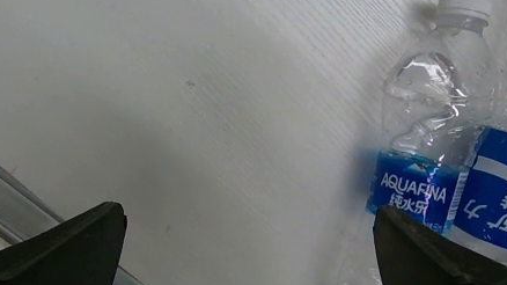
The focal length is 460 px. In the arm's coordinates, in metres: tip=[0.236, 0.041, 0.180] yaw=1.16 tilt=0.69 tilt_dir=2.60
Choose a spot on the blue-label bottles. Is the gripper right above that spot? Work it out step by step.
Blue-label bottles: at (428, 147)
Going straight down, the gripper lands at: (232, 136)
Offset right in the image ≈ 0.139 m
Offset up in the image ≈ -0.009 m
Image right, in the arm's axes = (cos(yaw), sin(yaw)) = (cos(1.16), sin(1.16)) = (0.399, 0.917)
Image up, in the arm's axes = (-sin(yaw), cos(yaw)) = (-0.917, 0.399)
Move = offset right · image right + offset up · image up = 0.139 · (0.399, 0.917) + (-0.009) · (-0.917, 0.399) = (0.064, 0.124) m
Goal = tip + move = (0.236, 0.041) + (0.064, 0.124) = (0.300, 0.165) m
Length of the move = √(0.064² + 0.124²) = 0.140 m
Lined up (within 0.02 m)? 0.140 ≥ 0.02, so no
